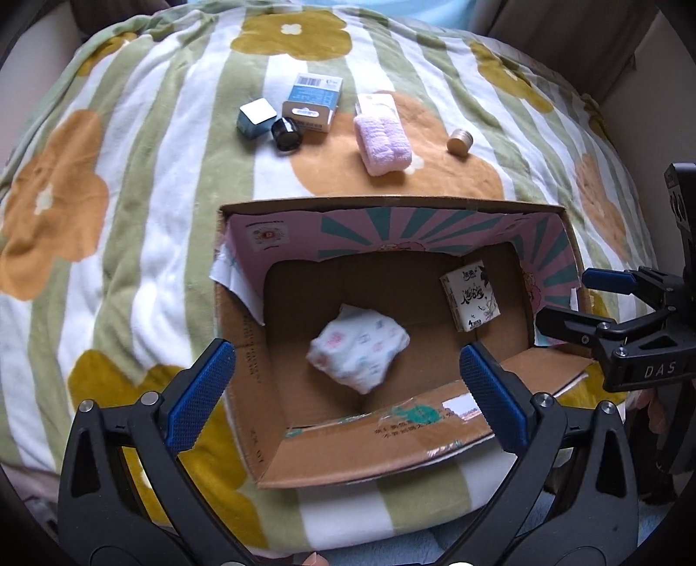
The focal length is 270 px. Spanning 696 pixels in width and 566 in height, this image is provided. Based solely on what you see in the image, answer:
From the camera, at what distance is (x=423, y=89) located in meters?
0.362

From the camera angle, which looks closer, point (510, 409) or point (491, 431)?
point (510, 409)

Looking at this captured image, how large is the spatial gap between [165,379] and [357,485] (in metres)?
0.209

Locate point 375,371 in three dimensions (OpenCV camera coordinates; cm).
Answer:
(2.5, 7.9, 21.0)

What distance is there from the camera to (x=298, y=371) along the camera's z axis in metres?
0.234

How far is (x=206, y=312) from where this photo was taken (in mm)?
236

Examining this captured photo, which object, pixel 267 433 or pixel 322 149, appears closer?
pixel 267 433

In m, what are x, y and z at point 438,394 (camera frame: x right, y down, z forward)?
(0.086, 0.111, 0.223)

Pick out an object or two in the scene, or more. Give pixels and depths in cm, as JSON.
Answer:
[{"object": "open cardboard box", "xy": [379, 209], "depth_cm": 17.7}, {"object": "cardboard wall", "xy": [243, 385], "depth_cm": 15.3}, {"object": "black-and-white tissue pack", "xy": [470, 301], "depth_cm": 25.2}, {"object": "pink towel", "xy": [383, 142], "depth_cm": 27.5}, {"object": "blanket", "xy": [131, 218], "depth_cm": 25.6}, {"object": "small blue box", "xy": [257, 118], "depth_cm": 28.9}]

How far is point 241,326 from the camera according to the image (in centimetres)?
17.0

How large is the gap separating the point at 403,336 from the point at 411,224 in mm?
95

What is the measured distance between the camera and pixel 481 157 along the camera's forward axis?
331 millimetres

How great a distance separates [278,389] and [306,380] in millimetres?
27

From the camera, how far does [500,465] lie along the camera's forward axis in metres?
0.191

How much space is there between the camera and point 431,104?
0.356 m

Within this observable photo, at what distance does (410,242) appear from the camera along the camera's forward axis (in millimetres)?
243

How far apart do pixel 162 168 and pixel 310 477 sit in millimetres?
373

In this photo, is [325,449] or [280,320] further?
[280,320]
